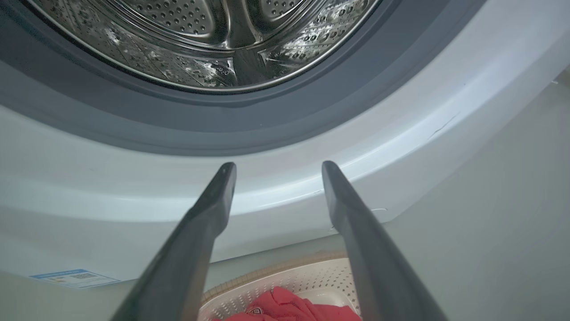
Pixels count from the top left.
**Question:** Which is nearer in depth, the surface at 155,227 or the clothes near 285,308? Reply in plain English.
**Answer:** Of the surface at 155,227 and the clothes near 285,308, nearest the camera position is the surface at 155,227.

